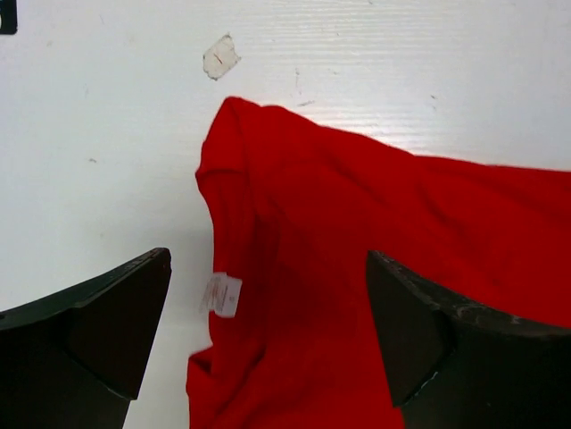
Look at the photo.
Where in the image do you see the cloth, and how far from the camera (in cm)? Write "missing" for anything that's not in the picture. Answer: (330,241), 25.4 cm
